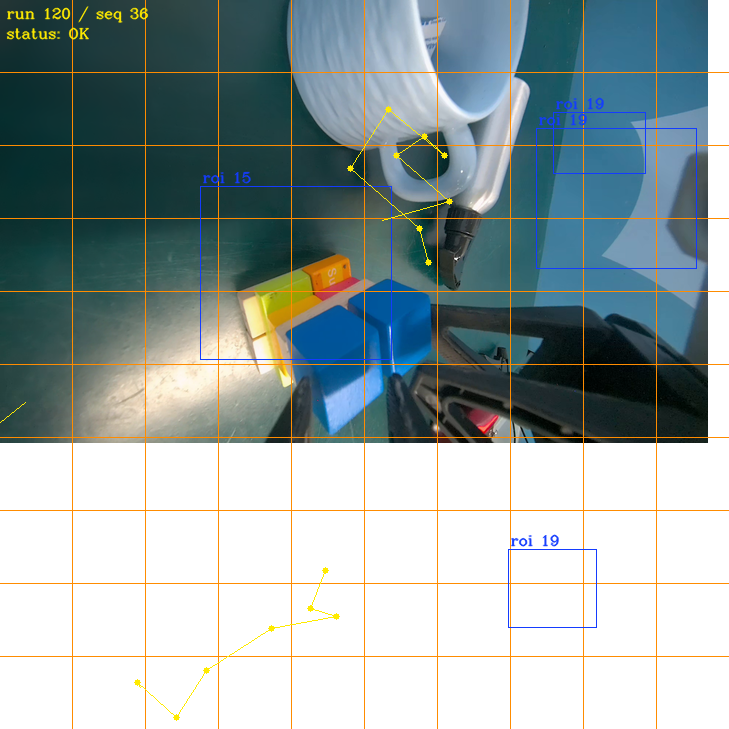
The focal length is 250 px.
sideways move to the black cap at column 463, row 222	0.109 m to the right
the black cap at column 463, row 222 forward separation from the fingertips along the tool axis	0.151 m
